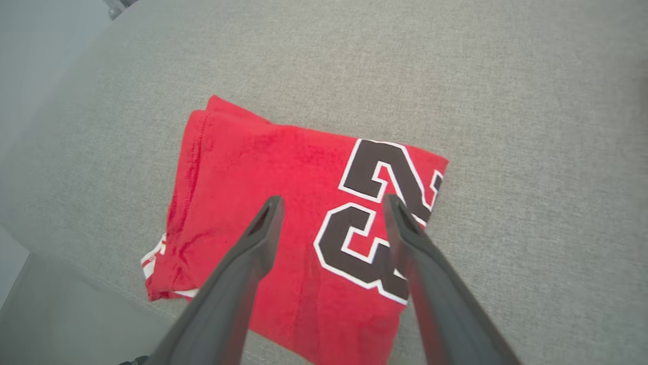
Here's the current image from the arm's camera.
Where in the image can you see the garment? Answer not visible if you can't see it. x=262, y=167
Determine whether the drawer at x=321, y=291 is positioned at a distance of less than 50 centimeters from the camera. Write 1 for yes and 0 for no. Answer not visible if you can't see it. not visible
